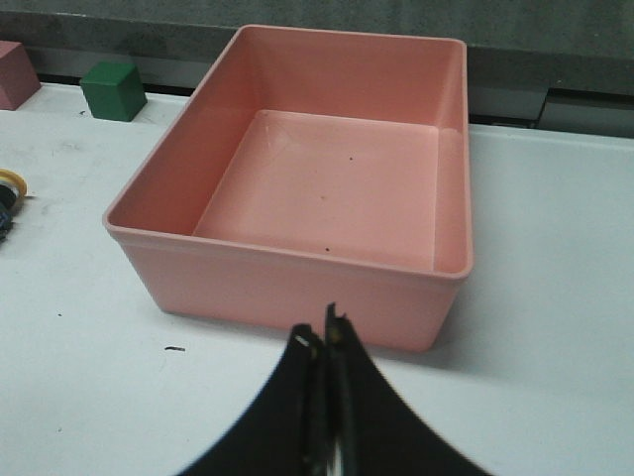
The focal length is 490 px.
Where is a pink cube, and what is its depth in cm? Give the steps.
Position in the image: (18, 78)
Edges: (20, 44), (20, 104)
Apparent span = 104 - 44 = 60 px
True span ≈ 7.2 cm
Distance = focal length × true span / apparent span = 490 × 7.2 / 60 = 58.8 cm
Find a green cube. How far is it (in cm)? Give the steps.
Position in the image: (111, 86)
Edges: (104, 62), (121, 120)
Apparent span = √((121 - 104)² + (120 - 62)²) = 60 px
True span ≈ 7.1 cm
Distance = focal length × true span / apparent span = 490 × 7.1 / 60 = 58.0 cm
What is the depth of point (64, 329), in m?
0.383
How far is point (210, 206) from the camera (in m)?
0.474
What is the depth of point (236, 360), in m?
0.363
